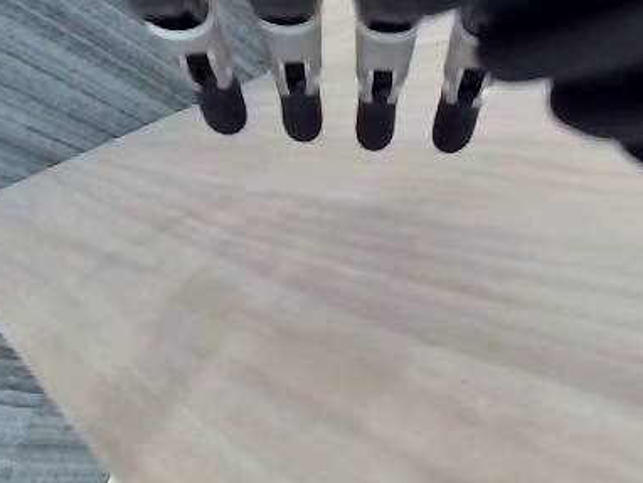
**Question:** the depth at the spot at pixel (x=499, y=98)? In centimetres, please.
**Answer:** The camera is 23.0 cm from the spot at pixel (x=499, y=98).

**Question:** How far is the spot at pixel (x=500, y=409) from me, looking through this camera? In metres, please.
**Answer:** The camera is 0.132 m from the spot at pixel (x=500, y=409).

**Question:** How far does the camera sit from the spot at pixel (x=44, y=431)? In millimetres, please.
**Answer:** Roughly 629 mm from the viewpoint.

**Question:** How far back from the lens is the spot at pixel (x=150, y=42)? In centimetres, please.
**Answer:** Roughly 63.2 cm from the viewpoint.

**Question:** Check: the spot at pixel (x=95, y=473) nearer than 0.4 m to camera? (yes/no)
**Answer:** no

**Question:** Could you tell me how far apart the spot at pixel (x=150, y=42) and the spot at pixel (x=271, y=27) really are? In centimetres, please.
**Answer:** Around 56.6 cm, point to point.

